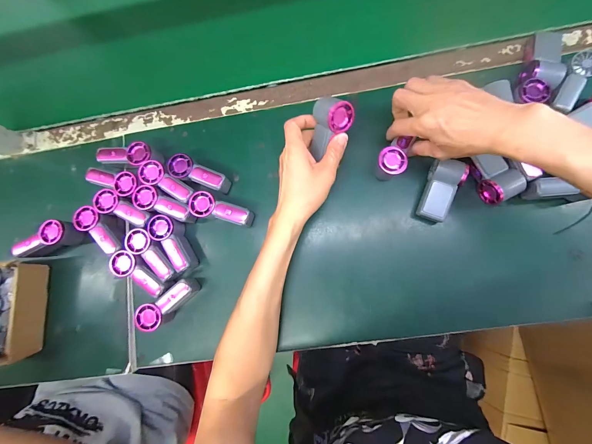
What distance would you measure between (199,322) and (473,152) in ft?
1.492

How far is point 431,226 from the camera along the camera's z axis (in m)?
0.421

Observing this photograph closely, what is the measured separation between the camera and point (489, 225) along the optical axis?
1.393 feet

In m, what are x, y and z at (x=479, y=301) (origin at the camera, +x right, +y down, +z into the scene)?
(0.278, 0.120, 0.412)

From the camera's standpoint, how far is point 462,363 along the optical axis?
474 mm

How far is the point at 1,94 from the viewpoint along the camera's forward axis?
1.564ft

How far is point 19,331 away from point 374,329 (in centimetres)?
52.7

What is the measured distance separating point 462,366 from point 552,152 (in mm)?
373

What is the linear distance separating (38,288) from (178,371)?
1.056 ft

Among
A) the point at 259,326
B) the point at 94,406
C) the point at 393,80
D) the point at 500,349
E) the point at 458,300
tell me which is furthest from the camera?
the point at 500,349

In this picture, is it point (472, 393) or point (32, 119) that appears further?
point (32, 119)

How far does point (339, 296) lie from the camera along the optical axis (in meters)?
0.423

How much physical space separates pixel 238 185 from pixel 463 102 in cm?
32.9

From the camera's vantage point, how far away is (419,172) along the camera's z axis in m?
0.432

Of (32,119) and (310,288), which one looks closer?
(310,288)

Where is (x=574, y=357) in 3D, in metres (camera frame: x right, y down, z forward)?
(0.479, 0.233, 0.468)

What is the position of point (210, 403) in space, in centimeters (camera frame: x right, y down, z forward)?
(-10.6, 22.3, 33.5)

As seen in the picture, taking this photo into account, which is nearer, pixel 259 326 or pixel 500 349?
pixel 259 326

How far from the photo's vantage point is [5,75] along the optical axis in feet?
1.555

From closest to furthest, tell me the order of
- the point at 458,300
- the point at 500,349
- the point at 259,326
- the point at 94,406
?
the point at 259,326, the point at 458,300, the point at 94,406, the point at 500,349

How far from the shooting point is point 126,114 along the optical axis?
0.500m

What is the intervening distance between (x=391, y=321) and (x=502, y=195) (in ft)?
0.774

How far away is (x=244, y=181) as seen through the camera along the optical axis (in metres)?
0.453
